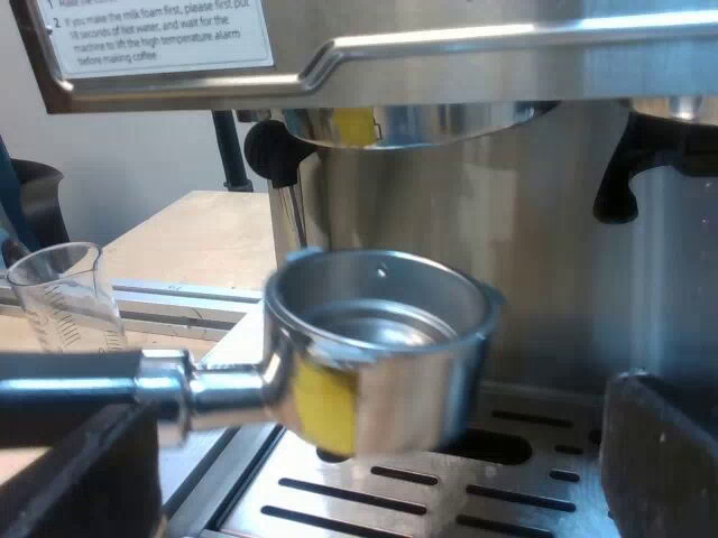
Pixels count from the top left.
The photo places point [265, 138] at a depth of 30.7 cm.
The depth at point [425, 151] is 29.2 cm.
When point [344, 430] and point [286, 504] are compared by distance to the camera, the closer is point [344, 430].
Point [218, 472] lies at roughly 31.2 cm from the camera.
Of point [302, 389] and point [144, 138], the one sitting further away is point [144, 138].
